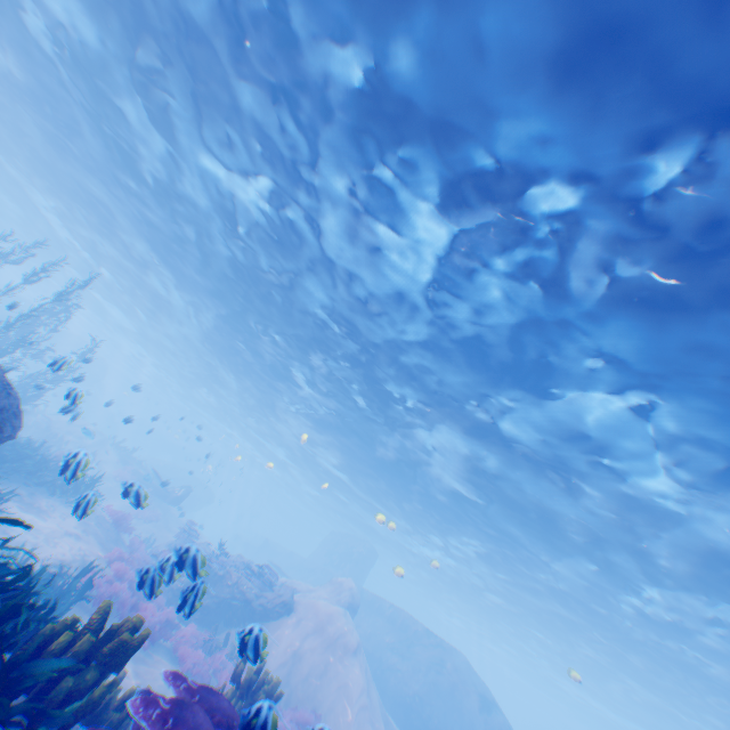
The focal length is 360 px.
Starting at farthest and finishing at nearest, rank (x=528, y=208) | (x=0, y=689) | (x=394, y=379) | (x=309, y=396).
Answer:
(x=309, y=396) > (x=394, y=379) > (x=528, y=208) > (x=0, y=689)

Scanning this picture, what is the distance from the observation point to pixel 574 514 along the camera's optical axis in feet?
55.3

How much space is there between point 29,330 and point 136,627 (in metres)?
22.7

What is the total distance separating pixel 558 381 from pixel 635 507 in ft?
22.3

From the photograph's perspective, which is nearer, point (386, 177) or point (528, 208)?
point (528, 208)

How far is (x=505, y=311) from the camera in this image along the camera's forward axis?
1116 centimetres

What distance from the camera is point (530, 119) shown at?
24.6ft

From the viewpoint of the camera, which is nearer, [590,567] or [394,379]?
[394,379]

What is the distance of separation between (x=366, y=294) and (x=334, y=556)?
34.6 metres

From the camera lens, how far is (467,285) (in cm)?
1128

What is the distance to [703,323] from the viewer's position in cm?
836

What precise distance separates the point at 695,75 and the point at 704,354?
600cm

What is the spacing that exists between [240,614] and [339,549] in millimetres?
25554

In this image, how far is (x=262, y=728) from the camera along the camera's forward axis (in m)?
4.36

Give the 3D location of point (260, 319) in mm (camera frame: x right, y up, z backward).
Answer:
(-5982, 2583, -20922)

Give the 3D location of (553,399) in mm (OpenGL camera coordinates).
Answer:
(6505, -1199, -12578)

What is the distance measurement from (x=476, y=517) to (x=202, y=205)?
23254mm

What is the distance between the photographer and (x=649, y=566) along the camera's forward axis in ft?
53.7

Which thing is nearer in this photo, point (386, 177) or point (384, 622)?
point (386, 177)

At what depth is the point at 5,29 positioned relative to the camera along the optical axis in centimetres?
1530

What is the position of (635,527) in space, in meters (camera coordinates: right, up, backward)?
(11.10, -6.66, -14.96)

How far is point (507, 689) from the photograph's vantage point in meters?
79.6

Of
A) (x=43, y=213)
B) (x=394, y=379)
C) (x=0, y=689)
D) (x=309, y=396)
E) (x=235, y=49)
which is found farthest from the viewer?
(x=43, y=213)
